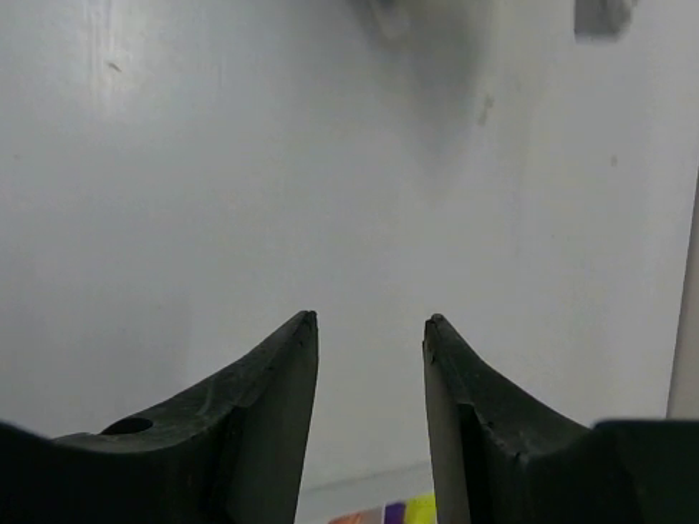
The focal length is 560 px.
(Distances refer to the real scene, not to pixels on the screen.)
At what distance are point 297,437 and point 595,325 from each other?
0.501 meters

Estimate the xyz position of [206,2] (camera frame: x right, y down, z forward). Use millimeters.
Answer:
(-87, -159, 347)

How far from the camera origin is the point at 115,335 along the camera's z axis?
354mm

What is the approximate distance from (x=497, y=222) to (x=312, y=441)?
0.766ft

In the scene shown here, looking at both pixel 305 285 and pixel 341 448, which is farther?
pixel 341 448

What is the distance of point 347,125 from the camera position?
1.313ft

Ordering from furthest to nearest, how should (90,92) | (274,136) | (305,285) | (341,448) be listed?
1. (341,448)
2. (305,285)
3. (274,136)
4. (90,92)

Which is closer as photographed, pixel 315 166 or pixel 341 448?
pixel 315 166

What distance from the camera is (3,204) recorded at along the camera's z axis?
31.8cm

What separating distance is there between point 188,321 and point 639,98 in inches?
18.45

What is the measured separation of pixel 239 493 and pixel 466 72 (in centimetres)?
41.6

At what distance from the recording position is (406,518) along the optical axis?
0.458m

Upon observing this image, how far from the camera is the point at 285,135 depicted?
1.253 feet

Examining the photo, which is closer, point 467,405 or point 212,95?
point 467,405

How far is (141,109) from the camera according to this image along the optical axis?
34.1cm

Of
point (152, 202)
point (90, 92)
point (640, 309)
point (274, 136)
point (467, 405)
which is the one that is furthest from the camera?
point (640, 309)

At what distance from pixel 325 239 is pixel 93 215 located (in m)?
0.149

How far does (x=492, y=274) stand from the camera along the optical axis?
18.93 inches

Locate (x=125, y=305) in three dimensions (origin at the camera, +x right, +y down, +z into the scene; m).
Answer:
(-0.137, 0.027, 0.354)

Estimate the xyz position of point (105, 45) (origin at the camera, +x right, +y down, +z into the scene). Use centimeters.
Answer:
(-13.9, -12.4, 32.7)

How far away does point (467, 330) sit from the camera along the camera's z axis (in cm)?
47.8

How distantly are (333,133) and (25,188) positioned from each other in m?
0.190

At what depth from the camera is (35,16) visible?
311mm
